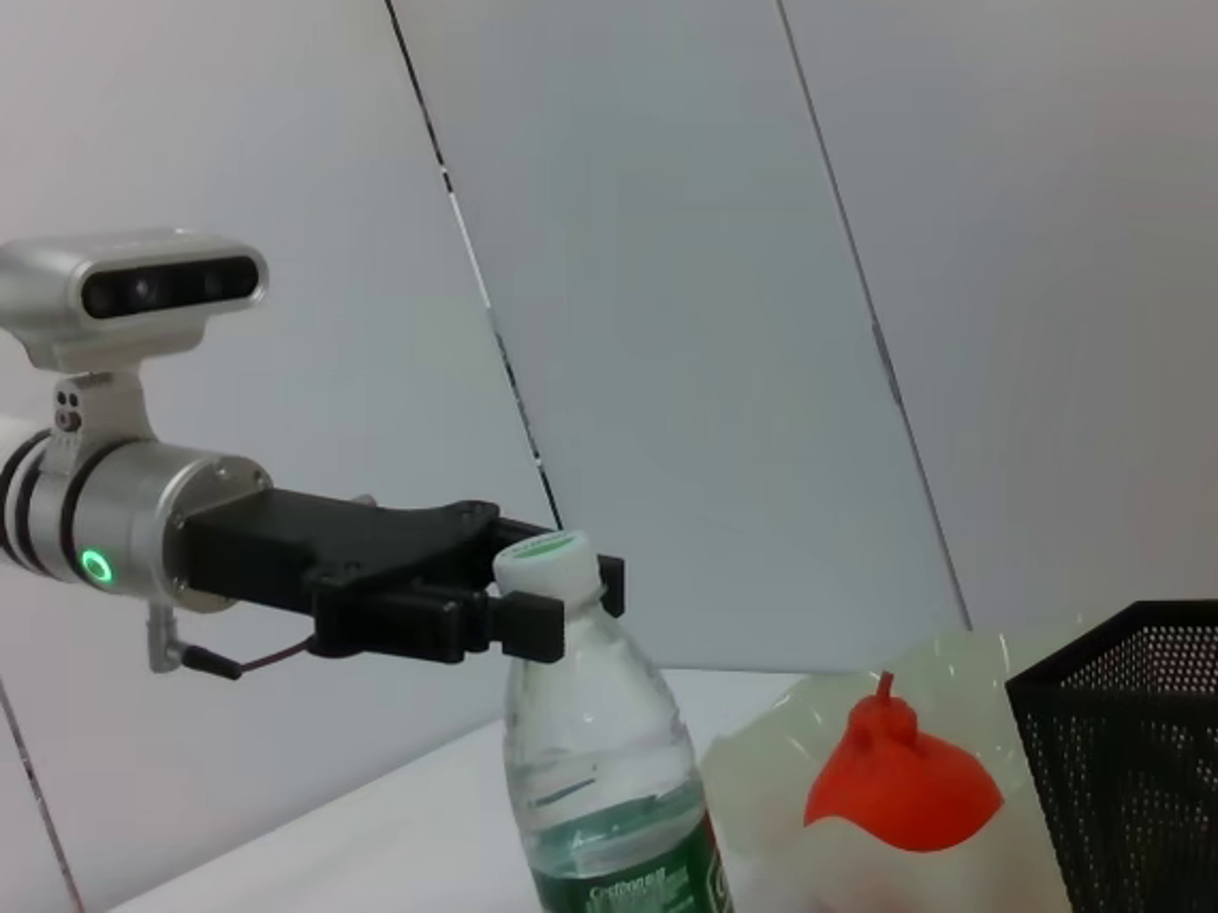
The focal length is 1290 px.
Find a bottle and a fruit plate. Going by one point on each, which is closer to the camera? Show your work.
Bottle: at (605, 785), depth: about 41.4 cm
Fruit plate: at (761, 768), depth: about 58.1 cm
Depths: 41.4 < 58.1
Answer: bottle
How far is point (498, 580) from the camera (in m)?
0.425
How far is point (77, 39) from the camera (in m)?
0.886
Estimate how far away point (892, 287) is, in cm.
70.6
